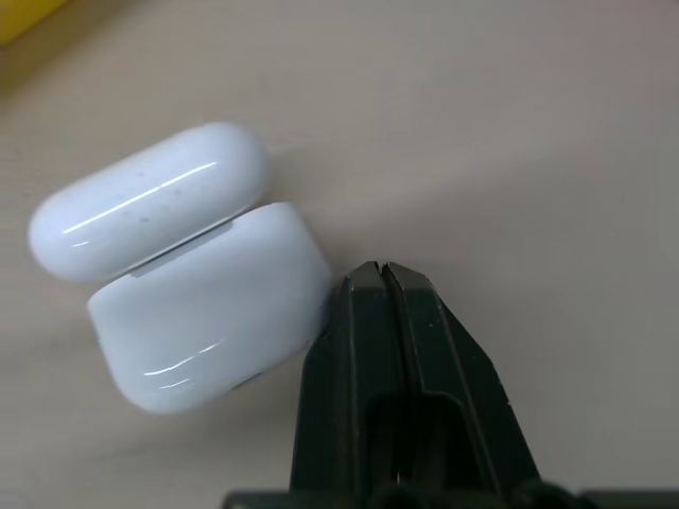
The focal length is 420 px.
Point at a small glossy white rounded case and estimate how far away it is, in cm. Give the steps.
Location: (218, 299)
Endpoints: (126, 159), (246, 379)
Span in pixels = sqrt((246 - 126)**2 + (379 - 159)**2) = 251 px
Actual span ~ 5.3 cm
Depth = focal length * actual span / span in pixels = 420 * 5.3 / 251 = 8.9 cm
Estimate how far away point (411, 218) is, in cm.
11.4
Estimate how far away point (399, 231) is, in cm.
11.2
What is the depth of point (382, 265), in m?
0.108
